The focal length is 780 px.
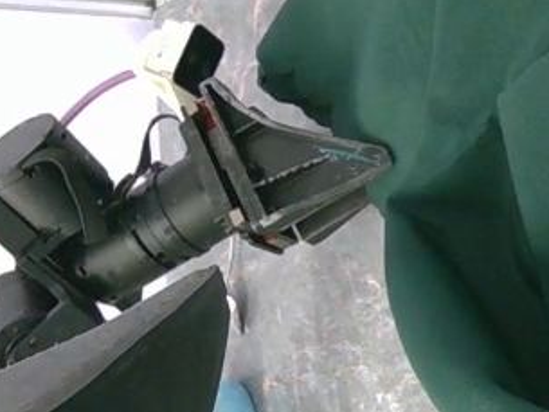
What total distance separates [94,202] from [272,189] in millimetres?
104

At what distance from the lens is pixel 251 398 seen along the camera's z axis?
732 mm

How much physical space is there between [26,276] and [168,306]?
16.11 inches

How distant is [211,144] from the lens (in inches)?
18.76

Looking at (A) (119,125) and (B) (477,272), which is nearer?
(B) (477,272)

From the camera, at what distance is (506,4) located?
33.5 centimetres

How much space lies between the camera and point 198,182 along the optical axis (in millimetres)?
479

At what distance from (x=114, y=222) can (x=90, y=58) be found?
1.737 feet

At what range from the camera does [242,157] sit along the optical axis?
0.470 metres

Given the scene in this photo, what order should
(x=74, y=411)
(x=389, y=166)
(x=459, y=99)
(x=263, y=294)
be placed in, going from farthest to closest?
1. (x=263, y=294)
2. (x=389, y=166)
3. (x=459, y=99)
4. (x=74, y=411)

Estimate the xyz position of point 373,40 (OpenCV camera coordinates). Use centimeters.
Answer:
(5.9, -9.7, 45.1)

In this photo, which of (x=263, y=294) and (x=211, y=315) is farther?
(x=263, y=294)

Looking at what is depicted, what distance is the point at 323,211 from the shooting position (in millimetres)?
485

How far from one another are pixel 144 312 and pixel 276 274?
21.41 inches

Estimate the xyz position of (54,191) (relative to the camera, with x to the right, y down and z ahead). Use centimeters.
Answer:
(-11.9, -0.8, 46.8)

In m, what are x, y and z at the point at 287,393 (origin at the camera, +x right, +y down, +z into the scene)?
(0.013, 0.156, 0.662)

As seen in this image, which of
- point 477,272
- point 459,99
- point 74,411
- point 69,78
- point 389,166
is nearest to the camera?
point 74,411

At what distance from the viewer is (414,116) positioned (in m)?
0.427

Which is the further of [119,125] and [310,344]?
[119,125]

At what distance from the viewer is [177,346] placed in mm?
123

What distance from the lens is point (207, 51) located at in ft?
1.721

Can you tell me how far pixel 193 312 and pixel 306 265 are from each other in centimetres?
48.5
